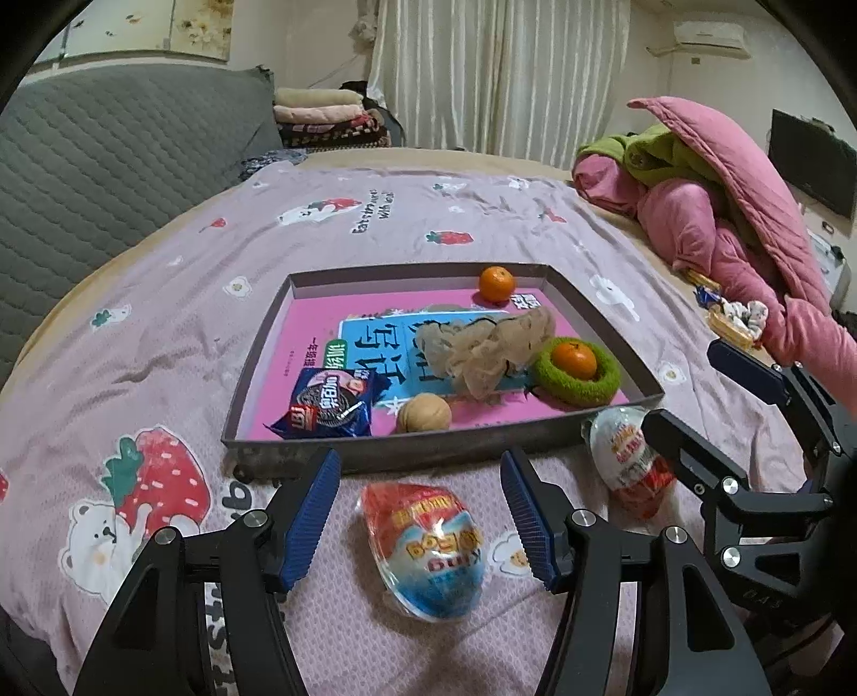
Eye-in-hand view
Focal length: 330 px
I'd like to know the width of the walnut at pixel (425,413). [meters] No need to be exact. 0.03 meters wide.
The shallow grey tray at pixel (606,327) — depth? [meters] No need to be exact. It's about 0.27 meters away.
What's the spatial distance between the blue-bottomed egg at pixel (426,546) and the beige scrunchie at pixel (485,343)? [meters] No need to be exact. Estimated: 0.13 meters.
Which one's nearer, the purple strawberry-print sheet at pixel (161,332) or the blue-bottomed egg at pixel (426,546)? The closer one is the blue-bottomed egg.
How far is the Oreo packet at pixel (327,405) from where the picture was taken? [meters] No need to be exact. Somewhere near 0.19 meters.
